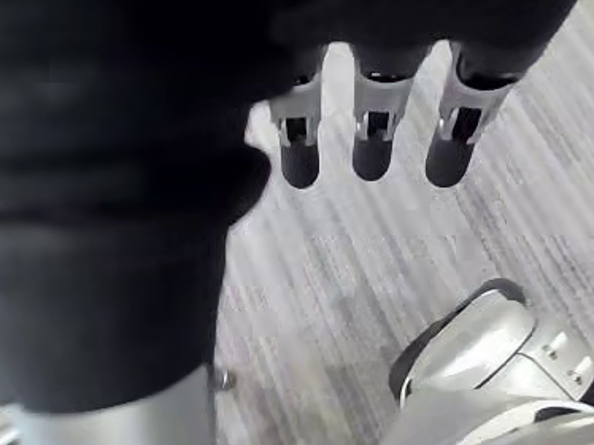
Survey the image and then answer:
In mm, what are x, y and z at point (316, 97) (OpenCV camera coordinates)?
(7, -43, 173)

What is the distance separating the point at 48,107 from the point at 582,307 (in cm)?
58.4

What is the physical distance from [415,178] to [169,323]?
1.909ft

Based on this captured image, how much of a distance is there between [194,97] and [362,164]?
0.152 meters

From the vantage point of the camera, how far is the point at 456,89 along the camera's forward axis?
0.482 ft

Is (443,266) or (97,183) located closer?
(97,183)

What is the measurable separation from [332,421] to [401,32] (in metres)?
0.562

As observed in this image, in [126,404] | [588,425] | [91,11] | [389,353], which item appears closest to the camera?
[91,11]

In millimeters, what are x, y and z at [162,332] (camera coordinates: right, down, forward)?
(-27, 22, 94)

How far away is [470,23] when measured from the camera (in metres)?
0.077

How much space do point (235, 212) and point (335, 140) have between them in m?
0.627

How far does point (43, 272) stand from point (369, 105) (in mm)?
131

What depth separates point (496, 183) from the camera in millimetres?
597

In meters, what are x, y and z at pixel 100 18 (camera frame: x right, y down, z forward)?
(-0.024, -0.025, 0.061)

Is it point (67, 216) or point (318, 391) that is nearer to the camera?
point (67, 216)

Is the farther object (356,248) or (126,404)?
(356,248)

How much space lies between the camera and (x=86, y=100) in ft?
0.217

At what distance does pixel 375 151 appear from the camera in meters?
0.207

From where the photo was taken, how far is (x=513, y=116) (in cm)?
61.5

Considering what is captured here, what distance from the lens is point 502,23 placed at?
0.077 metres

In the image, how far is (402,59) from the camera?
144mm

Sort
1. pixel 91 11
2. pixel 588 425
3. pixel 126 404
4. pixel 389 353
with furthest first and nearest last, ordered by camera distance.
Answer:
pixel 389 353 > pixel 588 425 > pixel 126 404 > pixel 91 11

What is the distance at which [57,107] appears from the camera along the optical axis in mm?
66
